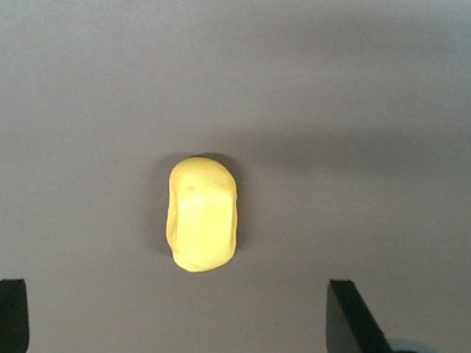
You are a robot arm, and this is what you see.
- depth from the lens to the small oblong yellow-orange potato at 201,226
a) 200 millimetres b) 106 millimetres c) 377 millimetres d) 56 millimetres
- c)
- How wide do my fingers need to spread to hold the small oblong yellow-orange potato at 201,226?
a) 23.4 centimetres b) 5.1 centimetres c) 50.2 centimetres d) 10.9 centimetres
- b)
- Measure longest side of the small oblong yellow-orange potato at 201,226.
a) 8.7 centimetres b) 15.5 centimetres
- a)
